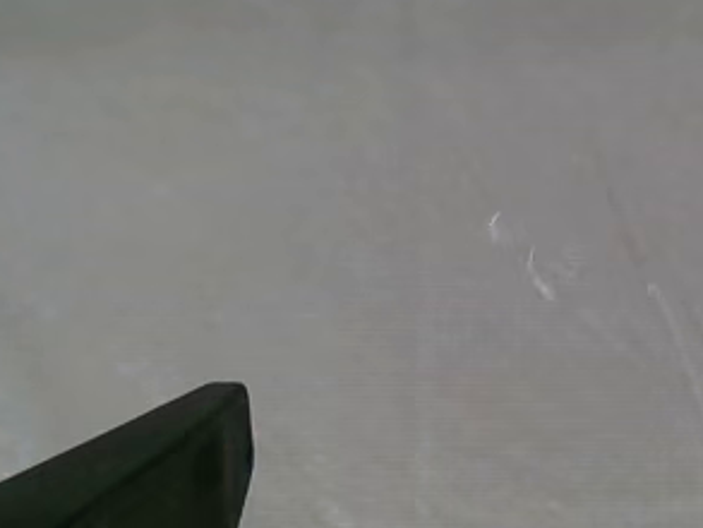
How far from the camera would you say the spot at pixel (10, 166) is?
Roughly 27.8 centimeters.
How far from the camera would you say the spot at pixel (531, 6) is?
Roughly 24.3 centimeters.
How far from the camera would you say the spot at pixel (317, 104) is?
Roughly 25.7 centimeters.
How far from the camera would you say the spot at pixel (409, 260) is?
Roughly 25.2 centimeters.
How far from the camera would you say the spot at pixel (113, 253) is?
Roughly 27.1 centimeters.
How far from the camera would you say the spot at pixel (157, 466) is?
Roughly 8.8 centimeters.
